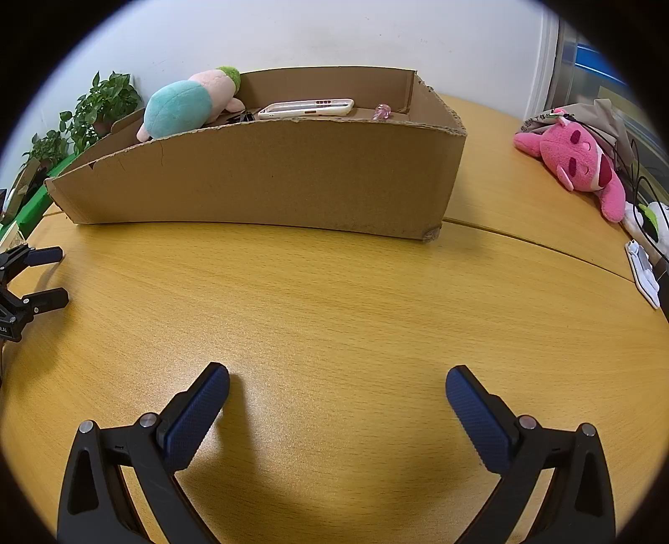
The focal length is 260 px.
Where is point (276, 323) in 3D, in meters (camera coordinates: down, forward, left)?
(0.017, 0.126, 0.030)

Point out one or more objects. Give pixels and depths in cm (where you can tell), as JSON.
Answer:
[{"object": "wooden table", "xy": [334, 301], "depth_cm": 13.4}, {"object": "cardboard box", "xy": [267, 184], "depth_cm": 13.8}, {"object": "teal plush", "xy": [180, 109]}]

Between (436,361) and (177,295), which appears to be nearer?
(436,361)

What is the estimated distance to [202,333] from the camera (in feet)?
0.40

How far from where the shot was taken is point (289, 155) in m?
0.12

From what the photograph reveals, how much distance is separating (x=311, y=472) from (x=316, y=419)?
0.078 ft

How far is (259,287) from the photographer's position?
0.459 feet

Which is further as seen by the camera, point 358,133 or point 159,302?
point 159,302

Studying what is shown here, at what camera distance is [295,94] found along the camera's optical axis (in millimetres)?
334

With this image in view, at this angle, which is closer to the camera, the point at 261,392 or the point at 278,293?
the point at 261,392

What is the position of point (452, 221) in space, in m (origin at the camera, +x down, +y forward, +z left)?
(-0.052, 0.179, -0.089)

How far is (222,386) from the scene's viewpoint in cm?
9.7

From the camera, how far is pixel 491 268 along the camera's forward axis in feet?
0.49

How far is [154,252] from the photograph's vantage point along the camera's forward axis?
16.0 centimetres

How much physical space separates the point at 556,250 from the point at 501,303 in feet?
0.37

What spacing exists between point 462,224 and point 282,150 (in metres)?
0.14

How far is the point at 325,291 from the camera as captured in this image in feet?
0.45

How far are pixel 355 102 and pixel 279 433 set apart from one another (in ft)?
1.42
